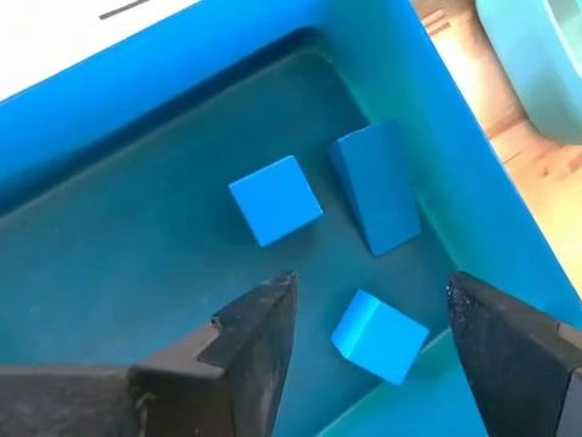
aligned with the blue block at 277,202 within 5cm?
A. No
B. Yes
B.
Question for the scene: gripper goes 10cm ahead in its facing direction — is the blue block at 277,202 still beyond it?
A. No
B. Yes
A.
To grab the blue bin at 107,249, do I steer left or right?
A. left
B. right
A.
